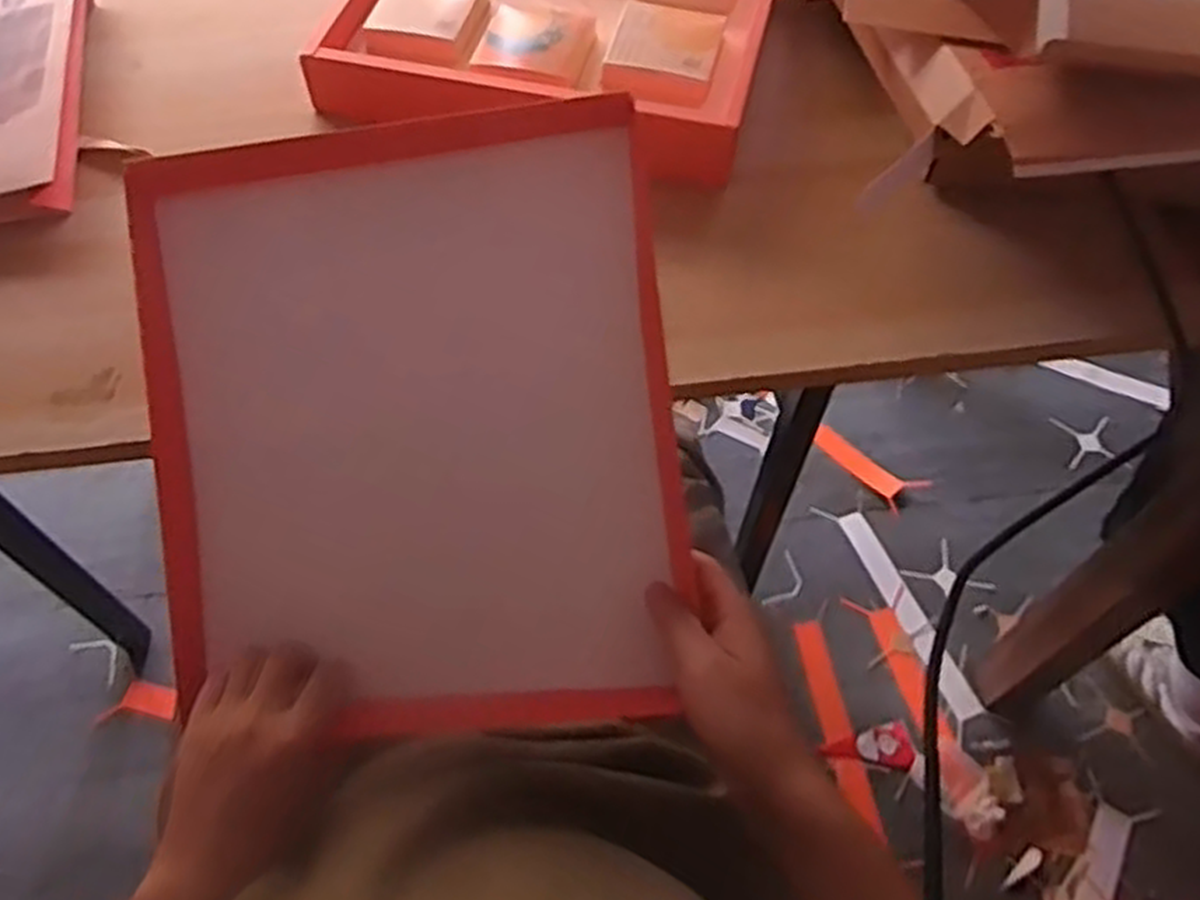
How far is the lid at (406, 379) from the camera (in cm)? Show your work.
Edge pixels: (406, 122), (406, 736)
True size ~ 39.7 cm
Apparent size = 736 - 122 = 614 px
Focal length ~ 920 px
Depth = focal length * true size / apparent size = 920 * 39.7 / 614 = 59.5 cm
